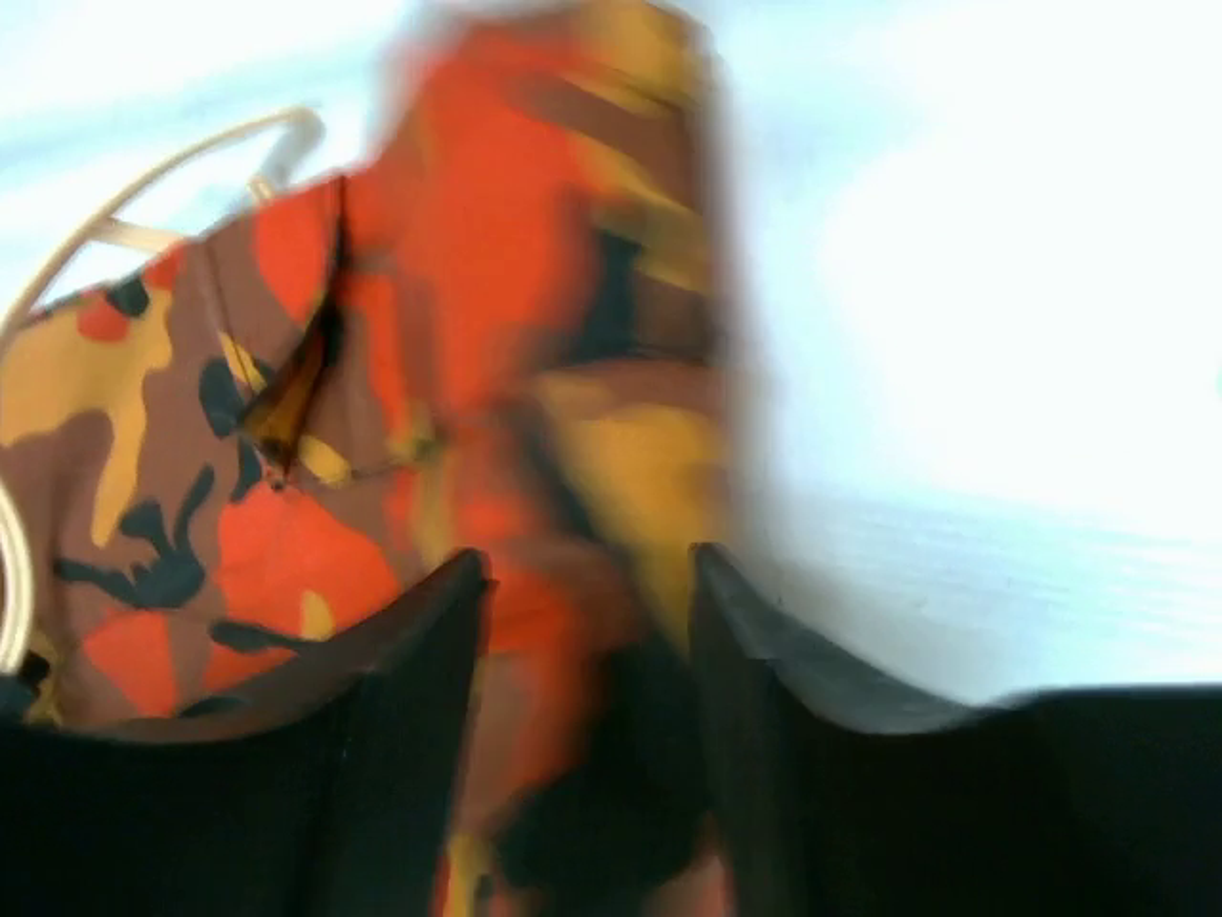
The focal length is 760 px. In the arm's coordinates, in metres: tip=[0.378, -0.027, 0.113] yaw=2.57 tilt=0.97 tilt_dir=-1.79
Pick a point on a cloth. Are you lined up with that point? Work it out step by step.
Cloth: at (210, 486)
Spot straight below the gripper: (607, 557)
Gap right in the picture ≈ -0.195 m
Gap up in the picture ≈ 0.013 m
Picture right, in the arm's axes = (cos(yaw), sin(yaw)) = (cos(2.57), sin(2.57)) = (-0.841, 0.541)
Picture up, in the arm's axes = (-sin(yaw), cos(yaw)) = (-0.541, -0.841)
Move = gap right × picture right + gap up × picture up = -0.195 × (-0.841, 0.541) + 0.013 × (-0.541, -0.841) = (0.157, -0.116) m
New position = tip + move = (0.378, -0.027) + (0.157, -0.116) = (0.535, -0.143) m
Length of the move = √(0.157² + (-0.116)²) = 0.195 m
Lined up (within 0.02 m)? 0.195 ≥ 0.02, so no
